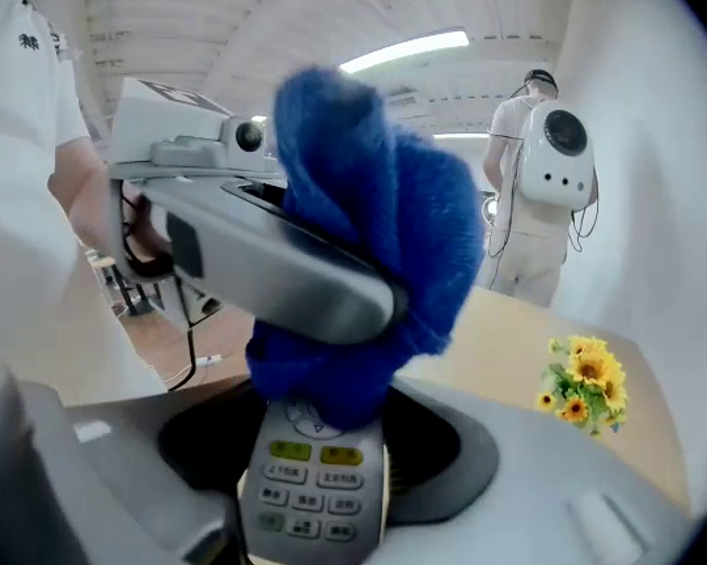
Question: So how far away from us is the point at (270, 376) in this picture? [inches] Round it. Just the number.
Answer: 3

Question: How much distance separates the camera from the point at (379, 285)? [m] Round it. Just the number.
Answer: 0.06

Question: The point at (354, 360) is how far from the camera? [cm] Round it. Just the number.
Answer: 8

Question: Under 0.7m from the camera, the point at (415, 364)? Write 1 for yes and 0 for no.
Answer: 1

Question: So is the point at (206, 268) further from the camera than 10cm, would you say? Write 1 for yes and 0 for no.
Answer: 0

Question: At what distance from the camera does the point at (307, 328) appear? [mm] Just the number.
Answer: 65

